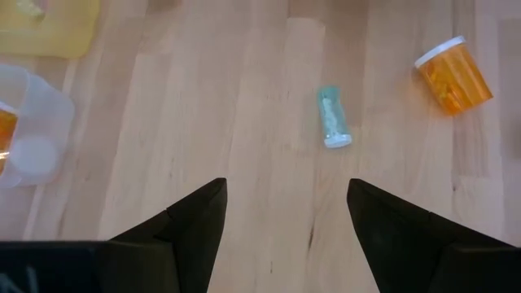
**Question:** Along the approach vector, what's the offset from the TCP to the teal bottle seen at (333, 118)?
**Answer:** Estimated 176 millimeters.

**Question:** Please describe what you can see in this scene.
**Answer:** A black two-fingered gripper reaches in from the bottom of the view with its jaws open. Ahead of it are a small teal item with a white end and an orange bottle with a white cap. A whitish container and a yellow one are partly in view on the left.

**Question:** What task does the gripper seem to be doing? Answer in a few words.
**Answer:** Probably reaching to pick something up

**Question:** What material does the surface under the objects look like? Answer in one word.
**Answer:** Wood

